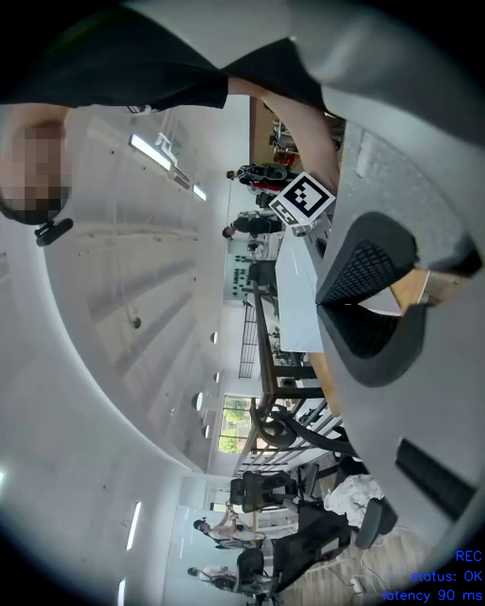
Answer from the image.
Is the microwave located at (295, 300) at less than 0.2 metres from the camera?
no

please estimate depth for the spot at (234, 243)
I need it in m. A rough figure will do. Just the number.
5.2

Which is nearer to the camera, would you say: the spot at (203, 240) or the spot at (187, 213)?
spot at (187, 213)

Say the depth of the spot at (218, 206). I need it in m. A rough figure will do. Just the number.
4.8

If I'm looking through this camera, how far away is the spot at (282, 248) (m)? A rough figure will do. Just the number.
0.6

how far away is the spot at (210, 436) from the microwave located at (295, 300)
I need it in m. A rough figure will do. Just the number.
7.3

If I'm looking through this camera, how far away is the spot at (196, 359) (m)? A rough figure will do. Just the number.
6.3

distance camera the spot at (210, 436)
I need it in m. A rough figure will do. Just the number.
4.8

